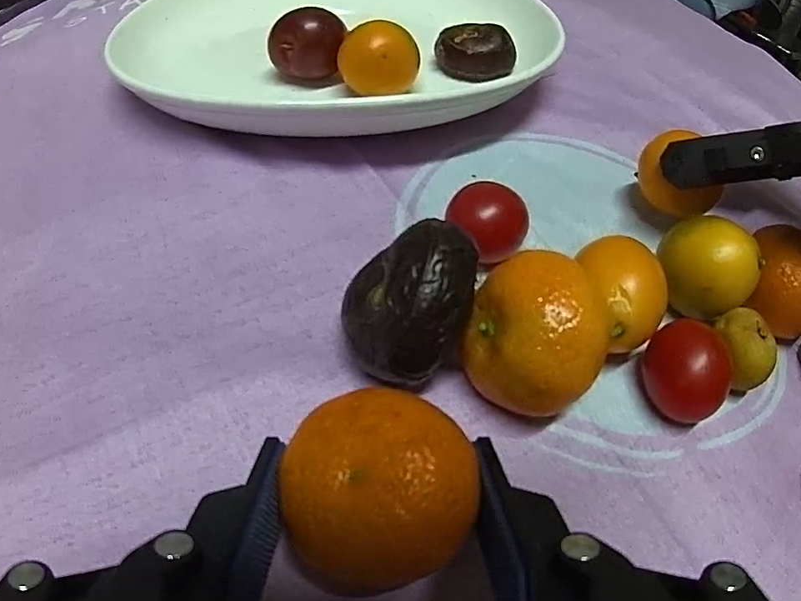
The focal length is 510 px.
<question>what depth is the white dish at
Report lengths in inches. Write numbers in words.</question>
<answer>Eleven inches</answer>
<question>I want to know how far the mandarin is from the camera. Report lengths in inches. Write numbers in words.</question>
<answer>Four inches</answer>
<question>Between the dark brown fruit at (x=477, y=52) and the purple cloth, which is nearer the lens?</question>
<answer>The purple cloth</answer>
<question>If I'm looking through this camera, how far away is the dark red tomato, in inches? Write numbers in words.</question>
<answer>Eight inches</answer>
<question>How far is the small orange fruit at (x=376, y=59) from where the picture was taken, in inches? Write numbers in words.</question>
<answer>Eight inches</answer>
